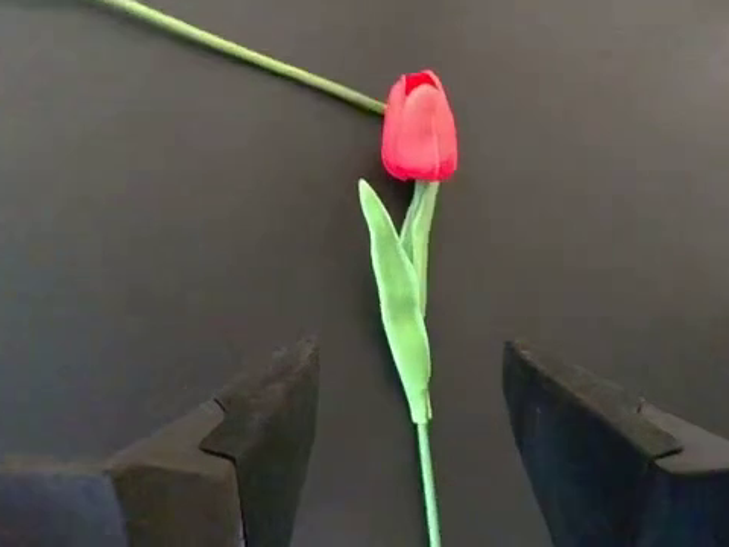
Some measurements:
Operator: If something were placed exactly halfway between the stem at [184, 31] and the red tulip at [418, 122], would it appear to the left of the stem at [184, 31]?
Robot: No
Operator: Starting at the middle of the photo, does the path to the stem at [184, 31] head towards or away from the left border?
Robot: Towards
